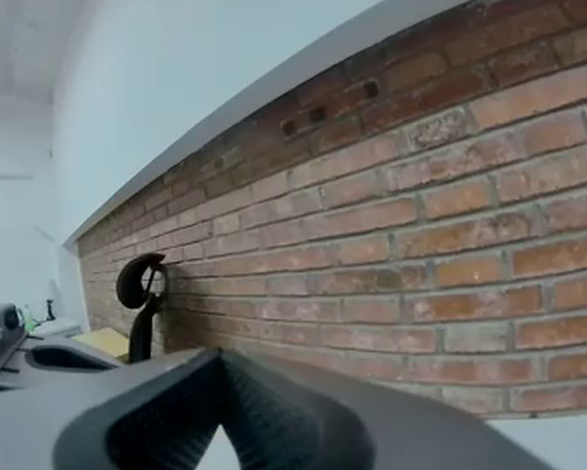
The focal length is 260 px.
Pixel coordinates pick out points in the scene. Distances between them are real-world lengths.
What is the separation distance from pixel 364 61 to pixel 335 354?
1.889 ft

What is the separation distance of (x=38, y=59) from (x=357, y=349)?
109.60 inches

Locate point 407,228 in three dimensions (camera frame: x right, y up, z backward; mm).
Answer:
(194, 11, -443)

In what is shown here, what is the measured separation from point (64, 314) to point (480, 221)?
96.15 inches

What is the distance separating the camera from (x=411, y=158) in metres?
0.429

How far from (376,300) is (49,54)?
2.673 metres

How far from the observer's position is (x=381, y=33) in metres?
0.367

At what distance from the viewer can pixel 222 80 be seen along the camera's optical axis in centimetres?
46.8

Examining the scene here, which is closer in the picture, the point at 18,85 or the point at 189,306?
the point at 189,306

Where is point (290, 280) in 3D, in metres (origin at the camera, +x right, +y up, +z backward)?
(-0.006, -0.100, -0.582)

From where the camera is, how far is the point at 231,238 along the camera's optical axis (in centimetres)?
67.6

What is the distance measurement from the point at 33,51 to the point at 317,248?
2545 mm

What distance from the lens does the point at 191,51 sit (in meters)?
0.513

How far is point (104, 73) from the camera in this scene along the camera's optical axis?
0.835 metres

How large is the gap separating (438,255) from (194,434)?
0.435m

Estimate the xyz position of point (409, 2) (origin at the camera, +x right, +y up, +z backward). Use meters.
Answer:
(0.184, 0.327, -0.299)

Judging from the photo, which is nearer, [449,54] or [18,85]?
[449,54]

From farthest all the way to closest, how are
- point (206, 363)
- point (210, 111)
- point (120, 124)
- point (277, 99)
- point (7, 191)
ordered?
point (7, 191) → point (120, 124) → point (277, 99) → point (210, 111) → point (206, 363)

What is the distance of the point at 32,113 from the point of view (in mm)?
1491

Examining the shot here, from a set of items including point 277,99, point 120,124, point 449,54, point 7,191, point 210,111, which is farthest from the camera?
point 7,191

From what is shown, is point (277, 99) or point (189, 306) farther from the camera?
point (189, 306)

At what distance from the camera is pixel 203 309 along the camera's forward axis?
76.2 centimetres

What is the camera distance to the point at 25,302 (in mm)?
1324
